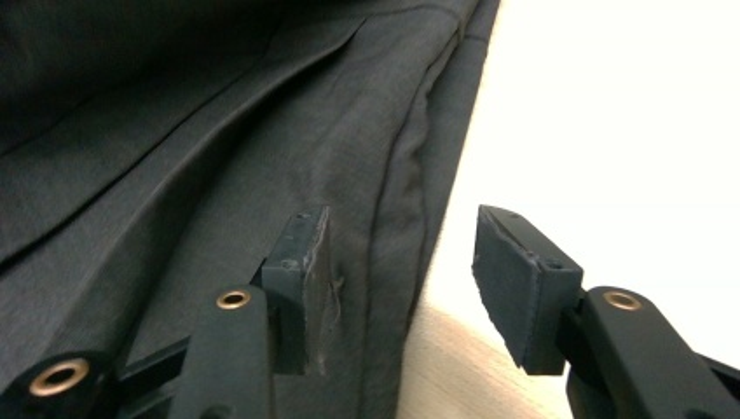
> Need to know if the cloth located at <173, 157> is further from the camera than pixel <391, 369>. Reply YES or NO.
YES
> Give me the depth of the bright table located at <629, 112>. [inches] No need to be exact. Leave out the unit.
6
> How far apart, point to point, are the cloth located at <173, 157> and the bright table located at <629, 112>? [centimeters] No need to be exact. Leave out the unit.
19
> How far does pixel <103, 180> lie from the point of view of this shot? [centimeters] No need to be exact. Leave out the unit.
15
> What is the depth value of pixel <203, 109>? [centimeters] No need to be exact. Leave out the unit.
18
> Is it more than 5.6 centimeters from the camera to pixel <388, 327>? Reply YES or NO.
YES
